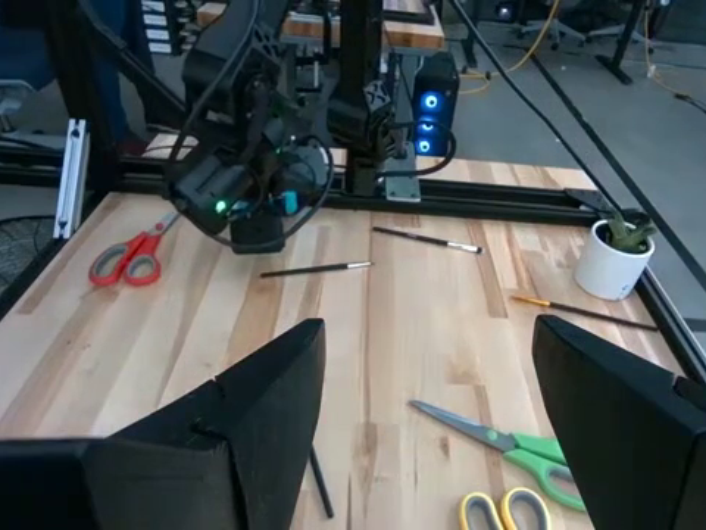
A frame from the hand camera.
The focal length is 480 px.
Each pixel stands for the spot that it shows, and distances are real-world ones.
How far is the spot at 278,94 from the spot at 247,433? 44.0 cm
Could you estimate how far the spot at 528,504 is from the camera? 37.9 cm
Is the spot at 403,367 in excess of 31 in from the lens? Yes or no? No
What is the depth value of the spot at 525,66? 401.1 cm
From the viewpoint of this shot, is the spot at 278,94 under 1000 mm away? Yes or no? Yes
